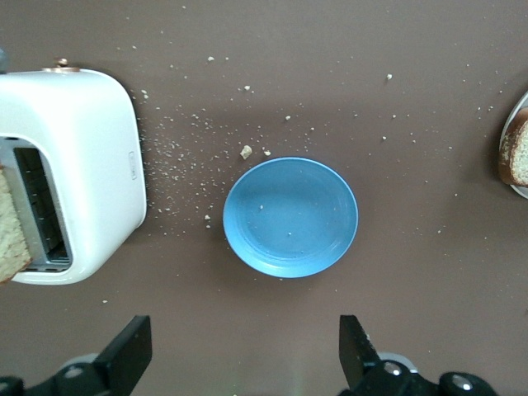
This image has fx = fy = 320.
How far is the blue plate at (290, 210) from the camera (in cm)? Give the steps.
True size ≈ 19.5 cm
Opposite edges: (223, 217), (357, 217)
Size in pixels = 357 - 223 = 134 px
Distance = focal length · true size / size in pixels = 320 · 19.5 / 134 = 46.6 cm
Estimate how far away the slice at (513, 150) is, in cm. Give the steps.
True size ≈ 8.7 cm
Opposite edges: (513, 118), (513, 184)
Size in pixels = 184 - 118 = 66 px
Distance = focal length · true size / size in pixels = 320 · 8.7 / 66 = 42.2 cm
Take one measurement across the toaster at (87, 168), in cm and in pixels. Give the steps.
True size ≈ 15.4 cm
Opposite edges: (6, 178), (141, 162)
Size in pixels = √((141 - 6)² + (178 - 162)²) = 136 px
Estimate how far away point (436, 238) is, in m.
0.502
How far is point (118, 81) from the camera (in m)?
0.417
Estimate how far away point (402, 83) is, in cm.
41.1
